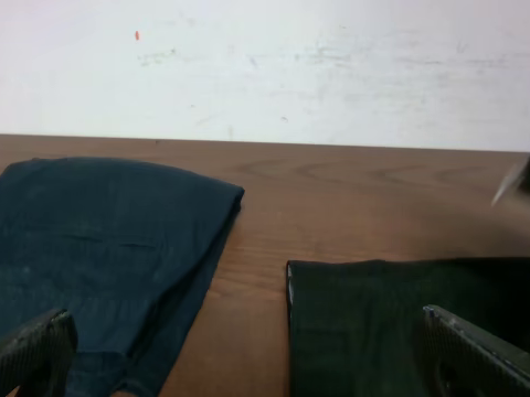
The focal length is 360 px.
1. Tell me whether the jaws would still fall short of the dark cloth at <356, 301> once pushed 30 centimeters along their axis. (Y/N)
N
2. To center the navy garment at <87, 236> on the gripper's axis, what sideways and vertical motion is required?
left: 14.1 centimeters; down: 9.6 centimeters
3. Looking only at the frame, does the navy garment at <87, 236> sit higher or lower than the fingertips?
higher
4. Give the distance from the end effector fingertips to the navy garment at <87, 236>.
26.1 centimeters
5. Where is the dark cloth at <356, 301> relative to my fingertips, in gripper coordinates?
right: 9.2 centimeters; down: 14.0 centimeters; forward: 16.4 centimeters
